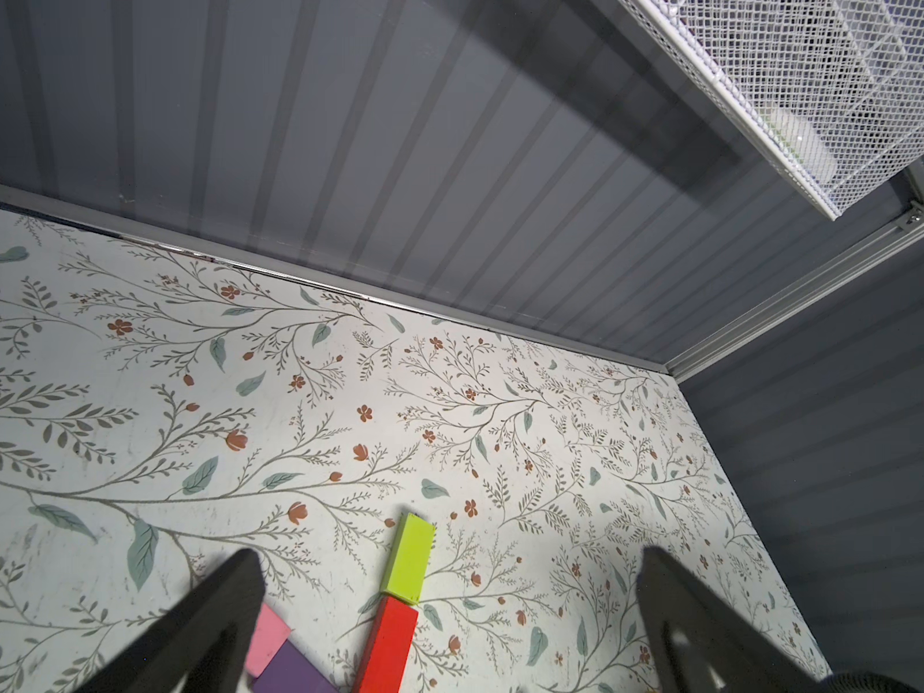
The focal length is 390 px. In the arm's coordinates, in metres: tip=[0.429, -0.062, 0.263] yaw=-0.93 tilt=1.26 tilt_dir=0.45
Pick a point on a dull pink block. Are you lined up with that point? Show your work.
Dull pink block: at (272, 631)
Going straight down, the gripper lands at: (254, 665)
Gap right in the image ≈ 0.004 m
Gap up in the image ≈ 0.016 m
Image right, in the arm's axes = (cos(yaw), sin(yaw)) = (cos(-0.93), sin(-0.93)) = (0.598, -0.802)
Image up, in the arm's axes = (-sin(yaw), cos(yaw)) = (0.802, 0.598)
Move = gap right · image right + gap up · image up = 0.004 · (0.598, -0.802) + 0.016 · (0.802, 0.598) = (0.015, 0.006) m
Target = tip + move = (0.429, -0.062) + (0.015, 0.006) = (0.444, -0.056) m
Length of the move = √(0.015² + 0.006²) = 0.016 m
Lined up (within 0.02 m)? 0.016 < 0.02, so yes
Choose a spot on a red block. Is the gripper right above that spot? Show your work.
Red block: at (395, 619)
Going straight down, the gripper lands at: (254, 665)
Gap right in the image ≈ 0.092 m
Gap up in the image ≈ 0.029 m
Image right, in the arm's axes = (cos(yaw), sin(yaw)) = (cos(-0.93), sin(-0.93)) = (0.598, -0.802)
Image up, in the arm's axes = (-sin(yaw), cos(yaw)) = (0.802, 0.598)
Move = gap right · image right + gap up · image up = 0.092 · (0.598, -0.802) + 0.029 · (0.802, 0.598) = (0.078, -0.056) m
Target = tip + move = (0.429, -0.062) + (0.078, -0.056) = (0.507, -0.118) m
Length of the move = √(0.078² + (-0.056)²) = 0.096 m
Lined up (within 0.02 m)? 0.096 ≥ 0.02, so no
